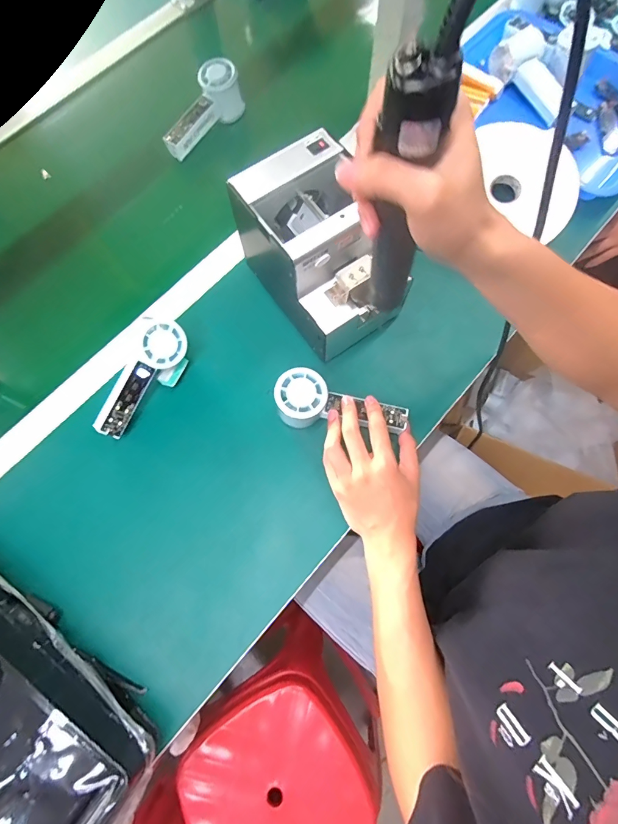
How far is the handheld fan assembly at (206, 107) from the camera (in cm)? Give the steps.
Opposite edges: (232, 62), (179, 162)
Physical span ≈ 17.6 cm
Span in pixels = √((232 - 179)² + (162 - 62)²) = 113 px
Focal length ≈ 390 px
Distance from the camera = focal length · physical span / span in pixels = 390 · 17.6 / 113 = 60.7 cm
